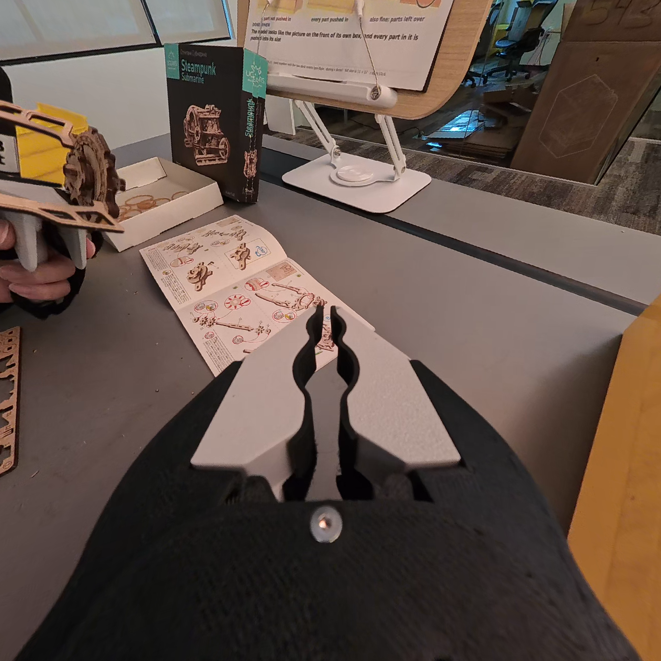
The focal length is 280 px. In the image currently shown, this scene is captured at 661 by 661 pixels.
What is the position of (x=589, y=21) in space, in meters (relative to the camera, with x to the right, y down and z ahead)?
(1.476, -1.758, 1.578)

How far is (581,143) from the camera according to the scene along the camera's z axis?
1.871 metres

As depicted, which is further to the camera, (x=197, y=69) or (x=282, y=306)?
(x=197, y=69)

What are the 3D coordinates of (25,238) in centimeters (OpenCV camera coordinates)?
(-20.7, -6.3, 18.8)

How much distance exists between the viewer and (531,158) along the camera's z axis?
82.92 inches

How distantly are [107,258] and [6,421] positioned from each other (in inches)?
8.65

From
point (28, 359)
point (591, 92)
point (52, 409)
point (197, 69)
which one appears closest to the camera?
point (52, 409)

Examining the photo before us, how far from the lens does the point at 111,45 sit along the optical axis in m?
2.098

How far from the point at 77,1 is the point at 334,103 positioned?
3.042 meters

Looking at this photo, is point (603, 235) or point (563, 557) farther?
point (603, 235)

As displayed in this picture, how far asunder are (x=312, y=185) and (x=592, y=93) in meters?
2.408

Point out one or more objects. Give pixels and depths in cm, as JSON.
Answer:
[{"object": "open instruction booklet", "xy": [229, 286], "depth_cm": 31.3}]

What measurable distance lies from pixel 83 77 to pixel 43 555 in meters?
3.145

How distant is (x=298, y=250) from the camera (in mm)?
356

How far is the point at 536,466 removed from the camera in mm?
185

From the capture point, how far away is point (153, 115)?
2.411 m

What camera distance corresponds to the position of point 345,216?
1.331ft

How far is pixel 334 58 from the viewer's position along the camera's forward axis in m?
0.318
